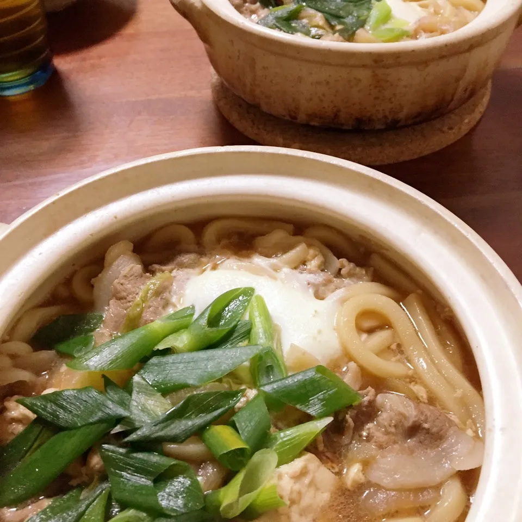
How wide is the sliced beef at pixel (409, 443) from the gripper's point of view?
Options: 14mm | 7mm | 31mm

31mm

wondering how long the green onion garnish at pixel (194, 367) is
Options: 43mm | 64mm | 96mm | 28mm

43mm

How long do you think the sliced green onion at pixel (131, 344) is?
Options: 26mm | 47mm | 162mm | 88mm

47mm

